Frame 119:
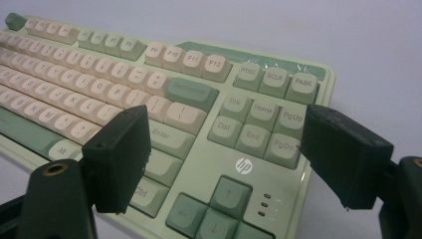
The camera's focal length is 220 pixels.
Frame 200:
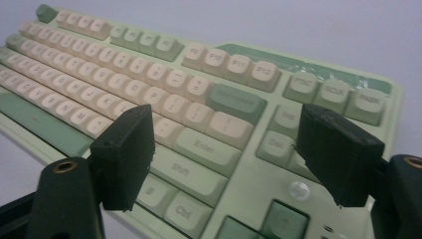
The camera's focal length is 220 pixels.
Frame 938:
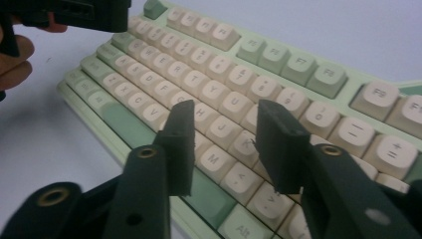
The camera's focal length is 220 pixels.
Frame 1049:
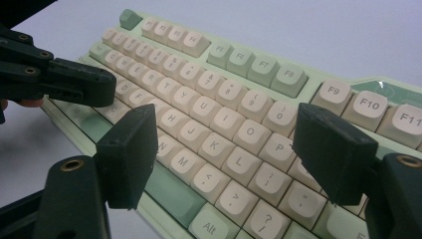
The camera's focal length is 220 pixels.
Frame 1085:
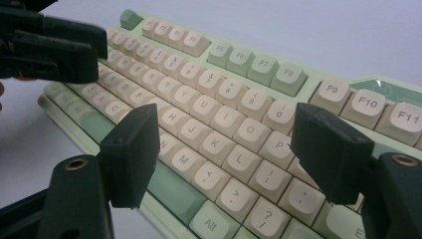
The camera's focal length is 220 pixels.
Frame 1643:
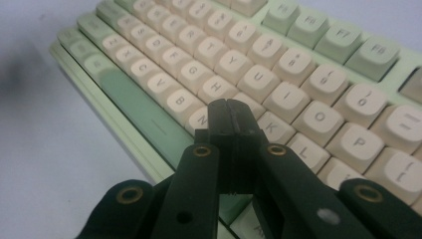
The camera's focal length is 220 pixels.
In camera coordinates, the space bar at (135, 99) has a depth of 12.7 cm.
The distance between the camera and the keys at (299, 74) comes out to 11.1 cm.
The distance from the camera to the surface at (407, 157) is 8.7 cm.
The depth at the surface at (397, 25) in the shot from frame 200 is 20.1 cm.
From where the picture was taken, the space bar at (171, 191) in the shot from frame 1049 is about 12.4 cm away.
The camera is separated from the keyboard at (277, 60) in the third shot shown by 14.4 cm.
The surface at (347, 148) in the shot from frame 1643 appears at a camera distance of 9.3 cm.
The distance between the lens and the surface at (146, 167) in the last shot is 11.4 cm.
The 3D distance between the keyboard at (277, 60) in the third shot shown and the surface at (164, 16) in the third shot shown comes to 13.3 cm.
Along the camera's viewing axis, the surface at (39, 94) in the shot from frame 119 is 18.3 cm out.
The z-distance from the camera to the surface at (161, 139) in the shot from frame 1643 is 11.2 cm.
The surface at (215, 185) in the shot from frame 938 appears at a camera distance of 11.9 cm.
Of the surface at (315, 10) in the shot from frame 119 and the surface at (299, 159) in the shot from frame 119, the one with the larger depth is the surface at (315, 10) in the shot from frame 119.
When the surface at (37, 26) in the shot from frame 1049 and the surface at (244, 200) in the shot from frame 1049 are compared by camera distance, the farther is the surface at (37, 26) in the shot from frame 1049.
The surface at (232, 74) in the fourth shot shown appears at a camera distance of 16.0 cm.
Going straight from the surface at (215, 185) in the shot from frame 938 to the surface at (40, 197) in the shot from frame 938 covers 8.1 cm.
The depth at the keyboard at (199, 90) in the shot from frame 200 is 14.9 cm.
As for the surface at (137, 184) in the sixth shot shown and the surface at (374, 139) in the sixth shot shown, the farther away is the surface at (374, 139) in the sixth shot shown.
